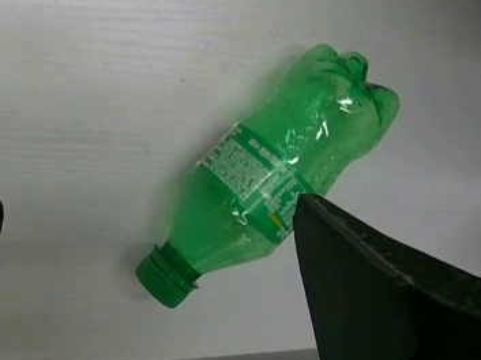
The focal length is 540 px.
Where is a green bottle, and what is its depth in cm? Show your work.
Position in the image: (324, 117)
Edges: (152, 292), (366, 71)
Apparent span = √((366 - 152)² + (292 - 71)²) = 308 px
Real span ≈ 15.5 cm
Distance from the camera = focal length × real span / apparent span = 540 × 15.5 / 308 = 27.2 cm
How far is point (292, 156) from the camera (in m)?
0.257
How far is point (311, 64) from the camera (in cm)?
27.6
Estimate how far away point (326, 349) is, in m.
0.121
